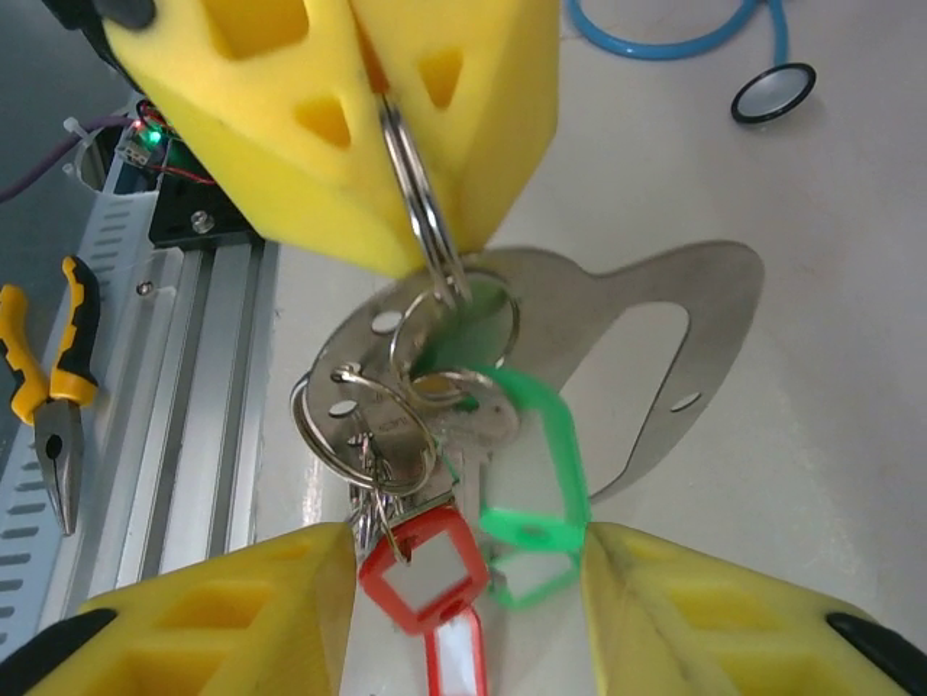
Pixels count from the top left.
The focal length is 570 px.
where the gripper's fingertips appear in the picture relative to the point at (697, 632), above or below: above
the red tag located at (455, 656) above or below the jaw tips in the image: below
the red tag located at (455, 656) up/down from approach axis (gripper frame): 12.0 cm down
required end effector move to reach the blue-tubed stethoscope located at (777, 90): 18.3 cm to the right, 5.8 cm up, 30.0 cm forward
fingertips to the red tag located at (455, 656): 13.6 cm
